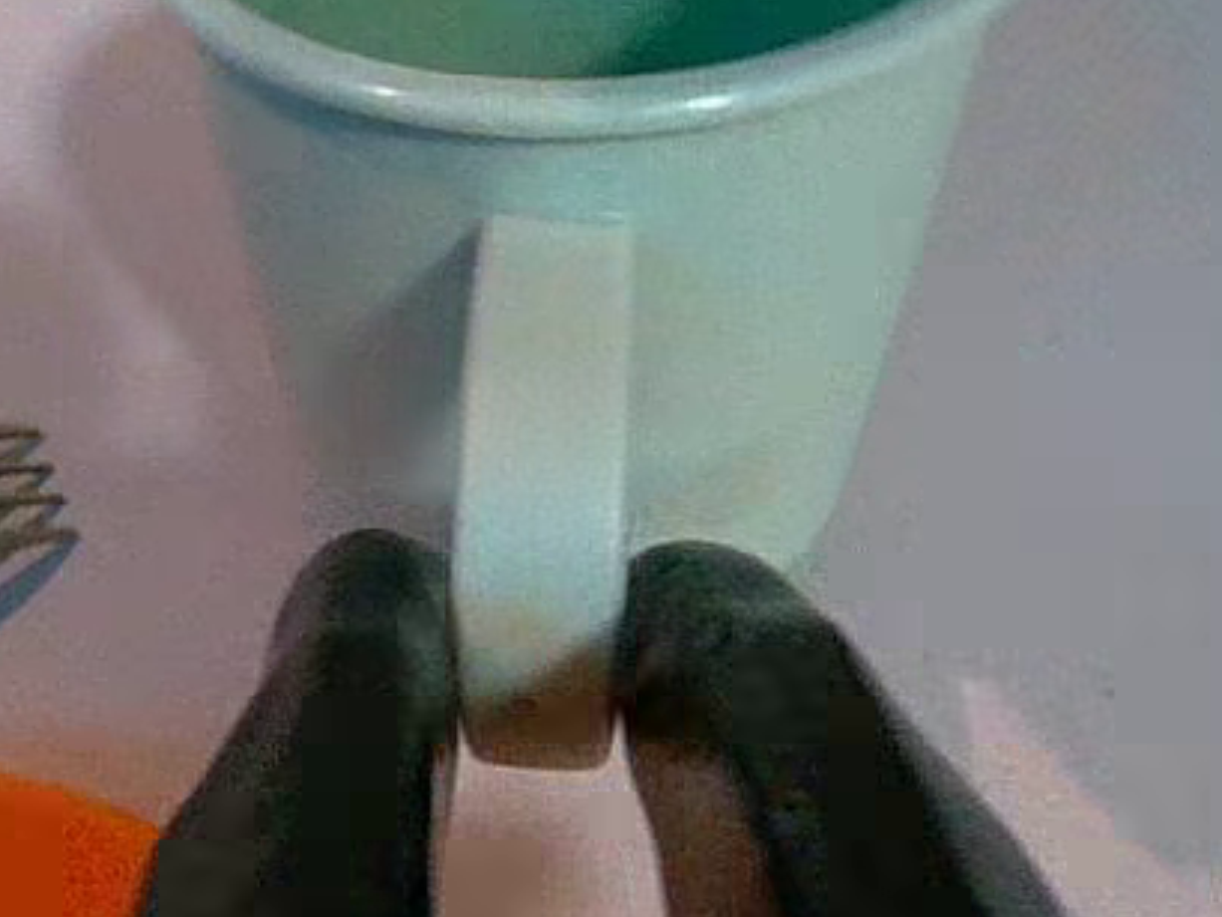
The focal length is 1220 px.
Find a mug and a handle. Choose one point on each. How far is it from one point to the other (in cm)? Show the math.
Mug: pixel (536, 237), depth ≈ 9.8 cm
Handle: pixel (548, 342), depth ≈ 9.1 cm
Gap across the image ≈ 0.9 cm
Depth gap = 9.8 − 9.1 = 0.7 cm
Total distance = √(gap across the image² + depth gap²) = √(0.9² + 0.7²) = 1.1 cm
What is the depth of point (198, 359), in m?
0.180
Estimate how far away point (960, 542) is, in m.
0.163
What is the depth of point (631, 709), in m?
0.091
